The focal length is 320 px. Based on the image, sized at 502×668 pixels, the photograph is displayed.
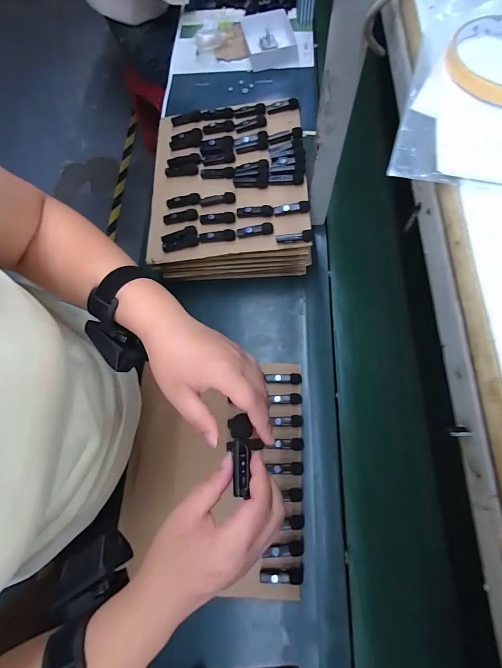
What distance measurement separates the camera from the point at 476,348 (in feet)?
0.52

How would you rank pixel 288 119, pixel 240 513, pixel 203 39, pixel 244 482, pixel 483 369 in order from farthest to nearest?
1. pixel 203 39
2. pixel 288 119
3. pixel 244 482
4. pixel 240 513
5. pixel 483 369

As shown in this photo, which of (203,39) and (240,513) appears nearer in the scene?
(240,513)

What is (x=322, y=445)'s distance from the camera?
1.877ft

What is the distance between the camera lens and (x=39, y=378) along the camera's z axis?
252 mm

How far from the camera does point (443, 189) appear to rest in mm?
173

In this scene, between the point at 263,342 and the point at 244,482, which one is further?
the point at 263,342

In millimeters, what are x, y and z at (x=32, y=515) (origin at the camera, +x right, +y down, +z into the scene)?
(-153, 126, 259)

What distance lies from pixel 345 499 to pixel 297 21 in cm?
117.1

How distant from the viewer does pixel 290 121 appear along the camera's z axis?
580mm

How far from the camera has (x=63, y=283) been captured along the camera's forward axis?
32.3 cm

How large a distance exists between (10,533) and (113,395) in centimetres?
18.8

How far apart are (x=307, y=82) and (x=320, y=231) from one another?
0.47m

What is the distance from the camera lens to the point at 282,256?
55.7cm

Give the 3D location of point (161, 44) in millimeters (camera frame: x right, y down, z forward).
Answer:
(-322, -1055, 1072)

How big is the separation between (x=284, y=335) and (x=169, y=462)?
0.36 m

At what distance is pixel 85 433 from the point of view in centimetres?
33.3

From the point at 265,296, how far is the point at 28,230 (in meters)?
0.41

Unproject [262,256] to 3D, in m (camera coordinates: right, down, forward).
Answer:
(0.024, -0.144, 0.561)

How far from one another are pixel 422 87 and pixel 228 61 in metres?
0.88

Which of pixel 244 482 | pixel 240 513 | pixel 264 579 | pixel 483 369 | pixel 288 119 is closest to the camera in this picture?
pixel 483 369

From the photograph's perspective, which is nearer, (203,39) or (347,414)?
(347,414)

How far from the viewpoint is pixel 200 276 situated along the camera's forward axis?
0.66m
